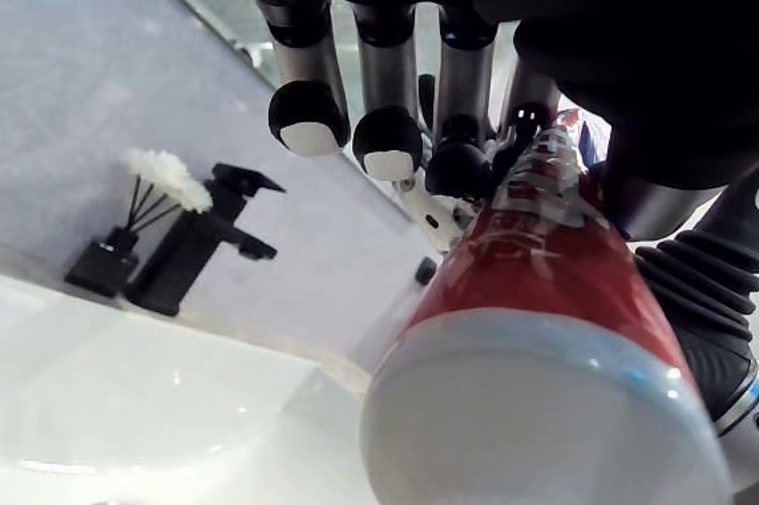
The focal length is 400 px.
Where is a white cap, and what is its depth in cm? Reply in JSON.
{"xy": [556, 436], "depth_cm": 4.6}
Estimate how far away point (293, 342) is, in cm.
74.6
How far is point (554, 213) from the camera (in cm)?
7.5
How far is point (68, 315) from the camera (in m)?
0.393
